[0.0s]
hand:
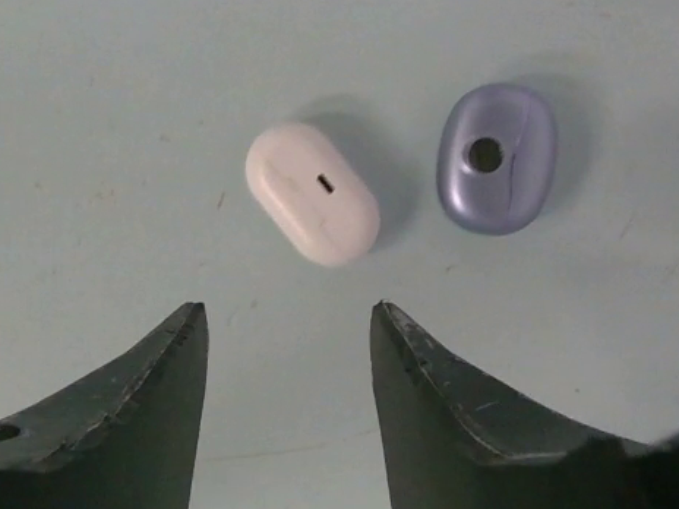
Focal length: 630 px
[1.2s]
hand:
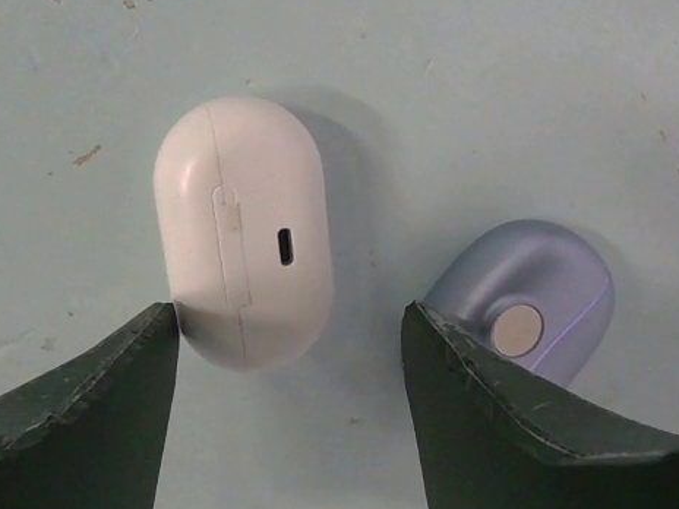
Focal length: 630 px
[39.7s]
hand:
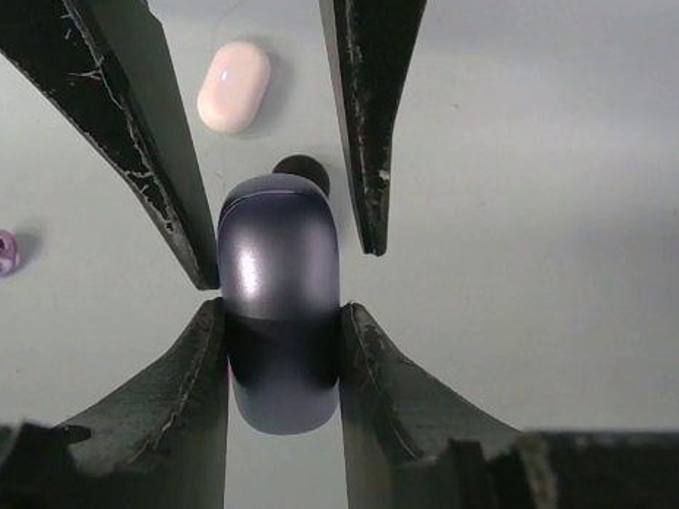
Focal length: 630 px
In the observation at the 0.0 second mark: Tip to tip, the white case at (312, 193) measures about 67 millimetres.
